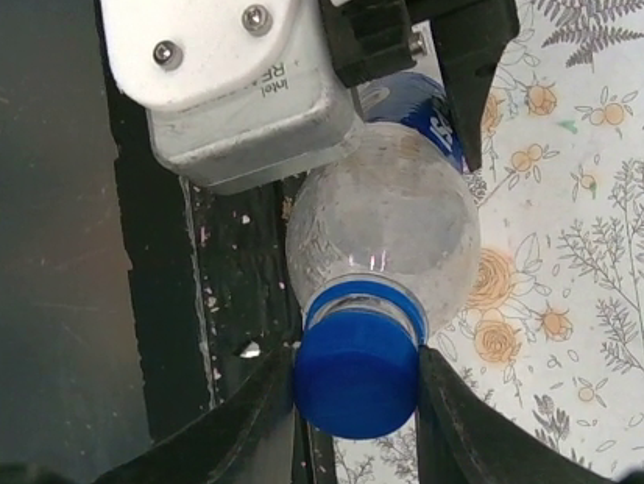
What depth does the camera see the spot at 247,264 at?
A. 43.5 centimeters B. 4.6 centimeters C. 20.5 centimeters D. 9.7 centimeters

A.

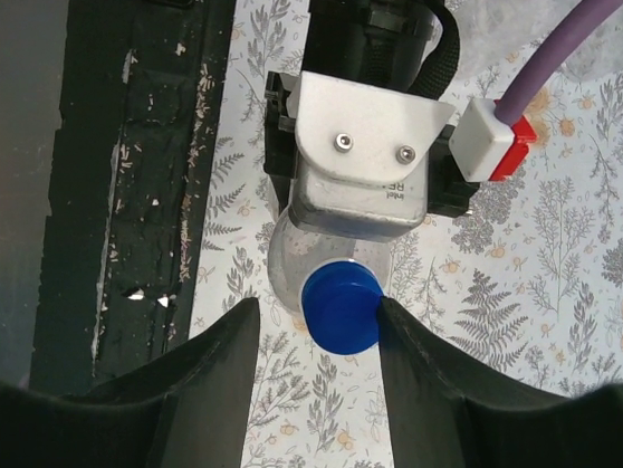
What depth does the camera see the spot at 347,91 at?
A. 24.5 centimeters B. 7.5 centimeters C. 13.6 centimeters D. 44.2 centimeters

C.

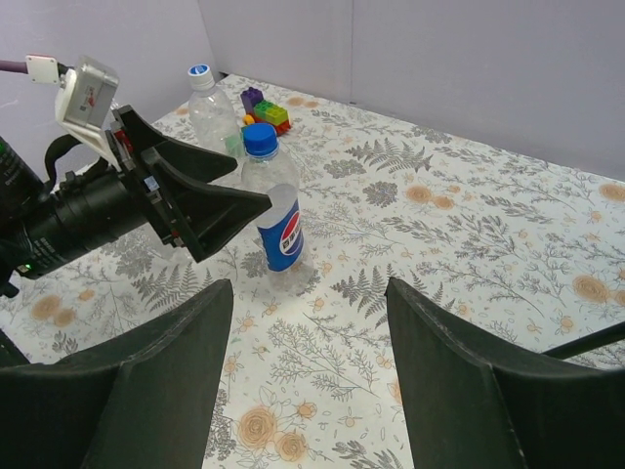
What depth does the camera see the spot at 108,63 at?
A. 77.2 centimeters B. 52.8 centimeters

A.

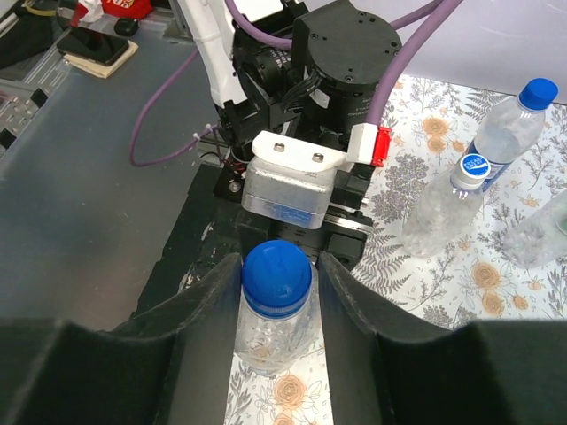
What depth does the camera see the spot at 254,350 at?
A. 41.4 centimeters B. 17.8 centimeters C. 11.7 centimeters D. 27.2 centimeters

B.

